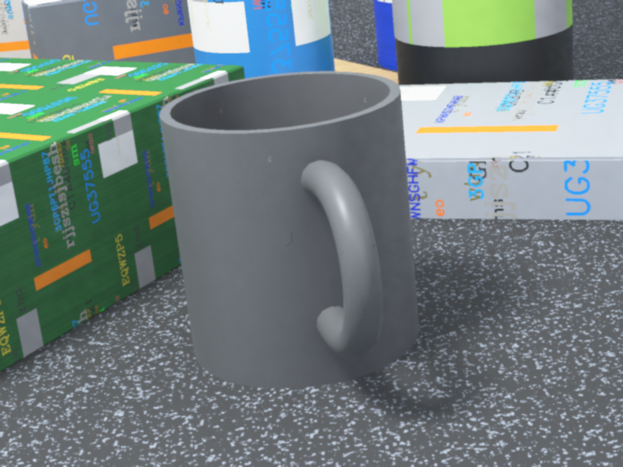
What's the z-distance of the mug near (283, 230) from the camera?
roughly 33.2 cm
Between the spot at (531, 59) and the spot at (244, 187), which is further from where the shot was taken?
the spot at (531, 59)
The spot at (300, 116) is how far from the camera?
roughly 39.0 cm
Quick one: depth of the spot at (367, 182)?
roughly 33.6 cm
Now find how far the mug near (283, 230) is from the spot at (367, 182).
roughly 2.7 cm
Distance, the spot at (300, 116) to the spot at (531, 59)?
roughly 21.8 cm
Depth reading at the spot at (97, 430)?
roughly 33.6 cm
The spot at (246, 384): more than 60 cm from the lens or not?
no
